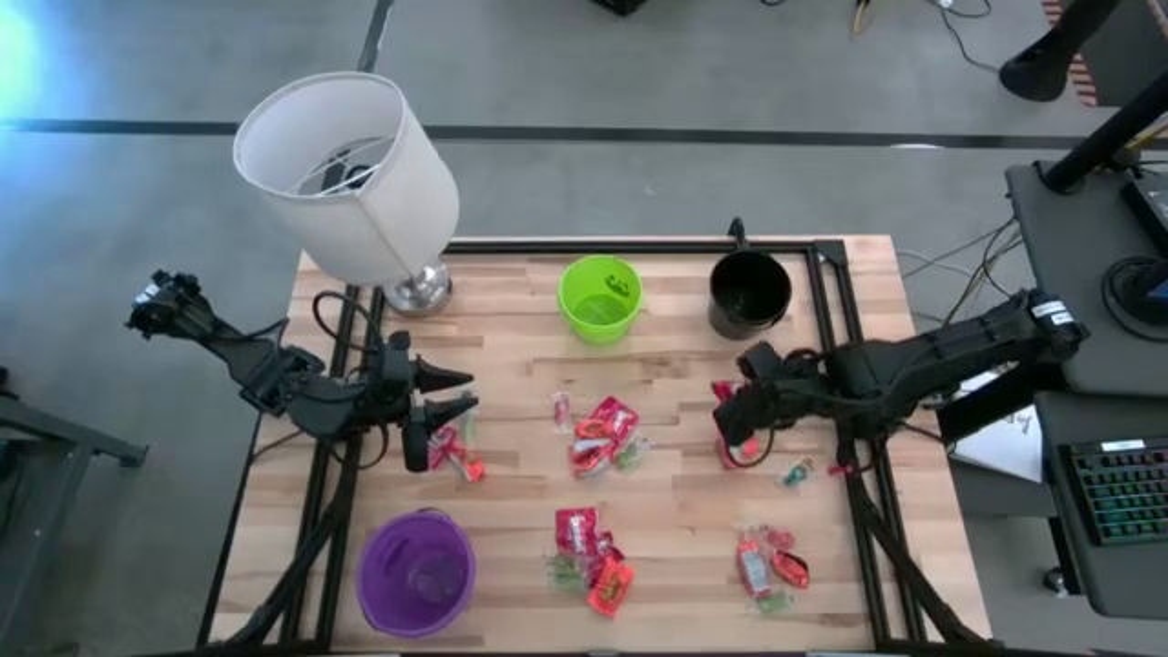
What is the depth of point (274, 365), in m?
0.678
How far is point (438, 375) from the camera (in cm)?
75.7
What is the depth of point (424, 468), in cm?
69.8
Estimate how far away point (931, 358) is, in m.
0.682
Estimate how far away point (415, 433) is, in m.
0.679
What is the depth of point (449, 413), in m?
0.742
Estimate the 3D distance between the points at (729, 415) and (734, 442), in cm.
4.1
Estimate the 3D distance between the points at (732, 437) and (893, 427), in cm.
28.9
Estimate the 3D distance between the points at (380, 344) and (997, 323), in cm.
72.7
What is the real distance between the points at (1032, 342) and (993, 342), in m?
0.047
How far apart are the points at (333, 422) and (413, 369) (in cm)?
15.4
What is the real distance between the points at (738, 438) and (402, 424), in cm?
45.0
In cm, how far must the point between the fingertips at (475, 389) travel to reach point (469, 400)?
2.4
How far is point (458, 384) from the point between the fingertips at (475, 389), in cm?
2.6
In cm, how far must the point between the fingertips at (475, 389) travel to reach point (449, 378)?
3.6
